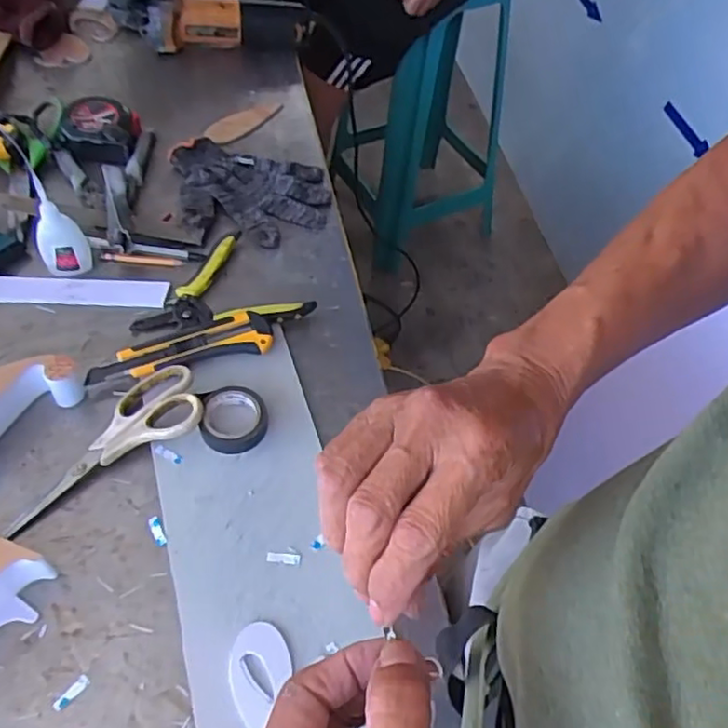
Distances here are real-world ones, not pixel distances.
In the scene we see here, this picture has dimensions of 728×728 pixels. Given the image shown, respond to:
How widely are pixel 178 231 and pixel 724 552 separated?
0.605 m

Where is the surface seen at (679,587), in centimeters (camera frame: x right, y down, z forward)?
(11.9, 8.4, 24.5)

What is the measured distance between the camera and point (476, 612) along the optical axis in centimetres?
36.1

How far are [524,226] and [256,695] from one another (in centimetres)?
167.9

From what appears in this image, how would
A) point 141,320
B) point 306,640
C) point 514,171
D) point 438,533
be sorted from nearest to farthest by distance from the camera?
point 438,533, point 306,640, point 141,320, point 514,171

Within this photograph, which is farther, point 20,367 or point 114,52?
point 114,52

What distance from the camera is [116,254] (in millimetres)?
674

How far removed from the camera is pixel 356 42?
1.141 m

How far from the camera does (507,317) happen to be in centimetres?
159.1

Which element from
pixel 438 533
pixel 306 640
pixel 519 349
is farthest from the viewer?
pixel 306 640

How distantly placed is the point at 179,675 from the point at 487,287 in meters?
1.412

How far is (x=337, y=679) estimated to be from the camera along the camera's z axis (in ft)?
0.865

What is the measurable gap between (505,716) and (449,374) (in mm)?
1247

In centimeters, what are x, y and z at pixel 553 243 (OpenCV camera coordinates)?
(58.2, -37.1, 199.5)

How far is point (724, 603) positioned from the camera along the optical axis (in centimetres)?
23.3

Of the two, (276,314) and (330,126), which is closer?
(276,314)

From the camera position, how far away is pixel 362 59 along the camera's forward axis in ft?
3.946

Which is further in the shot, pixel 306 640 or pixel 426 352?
pixel 426 352

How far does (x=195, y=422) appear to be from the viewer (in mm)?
538

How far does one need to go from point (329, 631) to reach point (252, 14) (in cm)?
81.0

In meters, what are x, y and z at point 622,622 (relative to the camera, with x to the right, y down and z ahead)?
(0.096, 0.096, 0.240)

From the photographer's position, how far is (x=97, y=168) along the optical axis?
74.7 centimetres

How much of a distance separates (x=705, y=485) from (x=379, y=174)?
172.5 cm
